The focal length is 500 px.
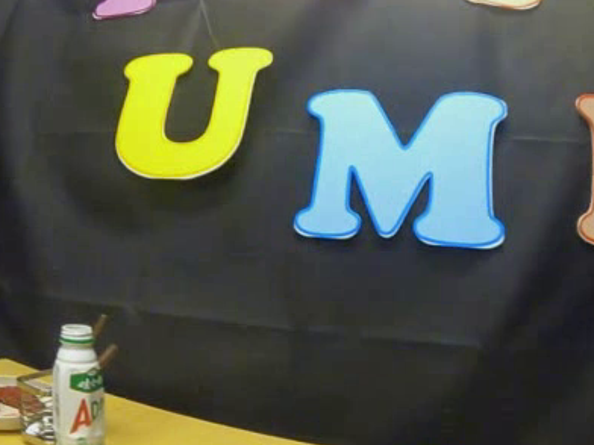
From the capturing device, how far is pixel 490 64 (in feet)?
2.690

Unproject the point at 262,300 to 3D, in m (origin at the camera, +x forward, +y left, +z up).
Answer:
(0.830, 0.059, -0.150)

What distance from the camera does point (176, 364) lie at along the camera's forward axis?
0.845 metres

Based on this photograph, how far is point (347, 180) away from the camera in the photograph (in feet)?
2.737

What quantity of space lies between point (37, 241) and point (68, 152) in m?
0.227

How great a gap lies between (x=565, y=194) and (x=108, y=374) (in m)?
0.919

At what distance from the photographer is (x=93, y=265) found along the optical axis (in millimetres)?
920

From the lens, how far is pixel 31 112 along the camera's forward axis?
41.02 inches

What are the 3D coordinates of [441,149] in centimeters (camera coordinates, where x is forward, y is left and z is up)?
(80.8, -24.1, 14.7)

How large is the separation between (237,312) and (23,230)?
1.785 feet

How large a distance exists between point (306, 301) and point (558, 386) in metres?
0.458

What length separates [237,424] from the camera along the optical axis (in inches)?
31.54

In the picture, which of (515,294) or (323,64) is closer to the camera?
(515,294)

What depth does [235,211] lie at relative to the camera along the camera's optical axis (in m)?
0.871

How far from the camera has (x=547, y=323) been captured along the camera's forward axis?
718 millimetres

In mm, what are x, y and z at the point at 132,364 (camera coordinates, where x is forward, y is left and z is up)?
(865, 316, -297)

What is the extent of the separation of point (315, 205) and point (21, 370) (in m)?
0.712

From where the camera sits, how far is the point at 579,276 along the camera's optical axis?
2.360ft

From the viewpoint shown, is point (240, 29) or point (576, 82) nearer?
point (576, 82)

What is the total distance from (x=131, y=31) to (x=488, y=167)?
84.1 cm
